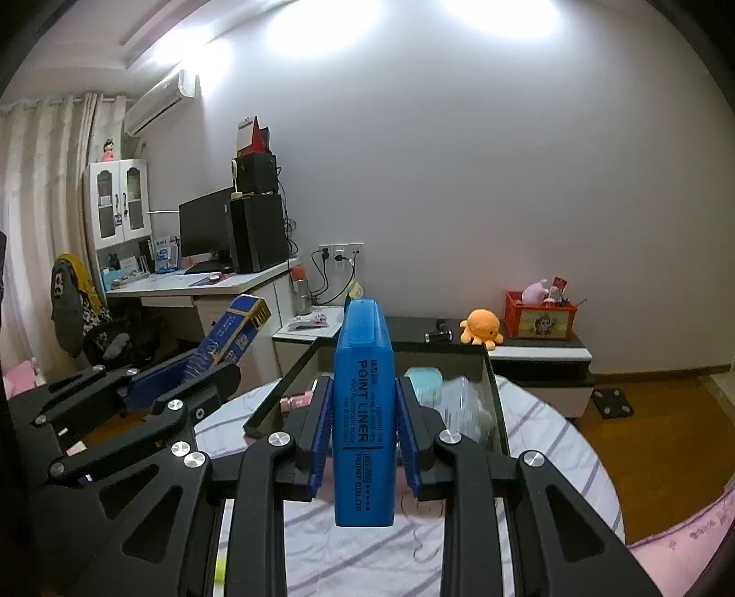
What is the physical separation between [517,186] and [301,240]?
114.9 cm

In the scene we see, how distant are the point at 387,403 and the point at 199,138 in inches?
83.51

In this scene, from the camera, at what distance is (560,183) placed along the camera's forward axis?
1007mm

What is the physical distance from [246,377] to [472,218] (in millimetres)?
1302

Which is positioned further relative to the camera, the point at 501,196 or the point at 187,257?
the point at 187,257

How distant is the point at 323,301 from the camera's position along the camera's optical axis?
1.560 m

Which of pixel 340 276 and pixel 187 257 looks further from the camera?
pixel 187 257

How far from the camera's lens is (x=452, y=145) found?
1104 mm

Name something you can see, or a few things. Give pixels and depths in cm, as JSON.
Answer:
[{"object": "striped white bedcover", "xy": [551, 441], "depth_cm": 26.3}]

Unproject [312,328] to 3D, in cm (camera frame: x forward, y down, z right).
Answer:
(130.6, 6.1, -22.9)

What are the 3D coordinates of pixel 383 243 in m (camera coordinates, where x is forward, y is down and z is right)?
(1.373, -0.353, 0.109)

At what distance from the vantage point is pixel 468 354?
414 millimetres

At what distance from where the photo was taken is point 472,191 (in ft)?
3.816

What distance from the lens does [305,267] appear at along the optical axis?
1.525m

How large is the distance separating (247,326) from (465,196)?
129.5cm

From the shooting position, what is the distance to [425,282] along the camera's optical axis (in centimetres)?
138.5

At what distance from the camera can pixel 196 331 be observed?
203.5cm

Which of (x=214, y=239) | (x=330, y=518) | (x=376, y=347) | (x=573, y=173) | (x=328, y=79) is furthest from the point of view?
(x=214, y=239)
